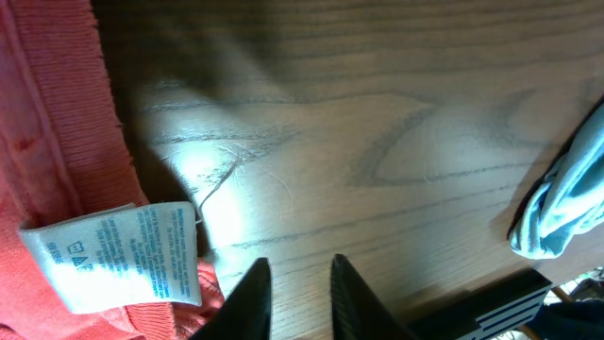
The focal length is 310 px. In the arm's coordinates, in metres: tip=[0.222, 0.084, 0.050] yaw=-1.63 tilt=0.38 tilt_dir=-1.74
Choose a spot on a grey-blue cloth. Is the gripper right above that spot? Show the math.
Grey-blue cloth: pixel (562, 213)
Going straight down, the gripper lands at: (250, 184)
Offset right in the image ≈ 0.243 m
Offset up in the image ≈ -0.068 m
Image right, in the arm's axes = (cos(yaw), sin(yaw)) = (cos(-1.63), sin(-1.63)) = (-0.059, -0.998)
Image up, in the arm's axes = (-sin(yaw), cos(yaw)) = (0.998, -0.059)
Move = offset right · image right + offset up · image up = 0.243 · (-0.059, -0.998) + (-0.068) · (0.998, -0.059) = (-0.082, -0.239) m
Target = tip + move = (0.222, 0.084) + (-0.082, -0.239) = (0.140, -0.155) m
Distance to move = √((-0.082)² + (-0.239)²) = 0.253 m
Lined up (within 0.02 m)? 0.253 ≥ 0.02, so no
